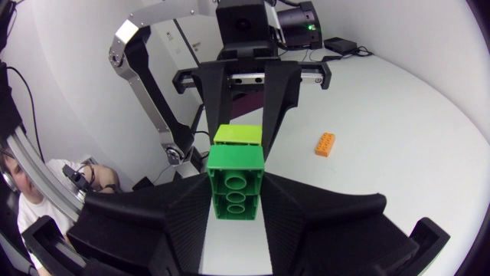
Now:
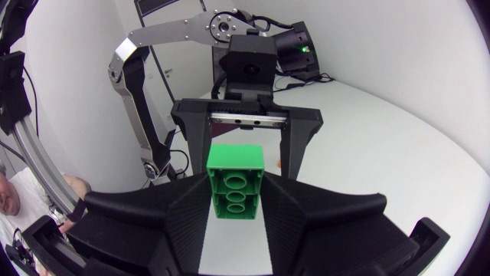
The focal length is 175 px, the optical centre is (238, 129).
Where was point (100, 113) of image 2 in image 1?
[126, 93]
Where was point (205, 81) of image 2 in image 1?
hidden
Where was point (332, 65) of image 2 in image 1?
[369, 39]
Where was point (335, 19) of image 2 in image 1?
out of view
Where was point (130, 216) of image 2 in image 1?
on the gripper
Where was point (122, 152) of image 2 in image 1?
[151, 129]
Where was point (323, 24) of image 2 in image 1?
out of view
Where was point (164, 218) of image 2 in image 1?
on the gripper
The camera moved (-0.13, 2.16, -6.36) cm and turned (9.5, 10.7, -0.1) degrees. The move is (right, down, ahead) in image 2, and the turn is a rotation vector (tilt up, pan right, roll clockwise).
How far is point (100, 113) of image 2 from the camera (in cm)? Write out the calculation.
In image 1: (126, 93)
Lens distortion: too large to triangulate
Depth by eye ≈ 135.7 cm
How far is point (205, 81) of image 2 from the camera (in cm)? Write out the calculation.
In image 1: hidden, so can't triangulate
Depth by eye ≈ 278.4 cm
